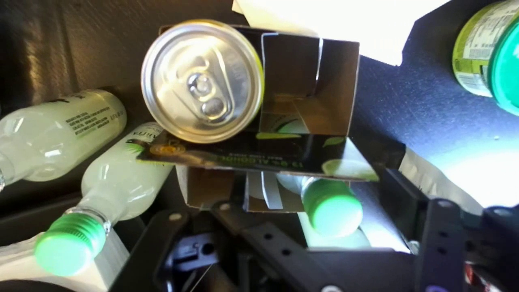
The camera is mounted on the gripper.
For grasp planning: is the width of the can @ column 203, row 81 less than 0.12 meters? Return a boolean.
Answer:
true
Is the green-capped bottle @ column 332, row 209 found to the left or right of the can @ column 203, row 81 in this wrist-cam image?
Answer:
right
Moving the can @ column 203, row 81 toward the green-capped bottle @ column 332, row 209: up or down, as seen in the picture?
Answer:
down
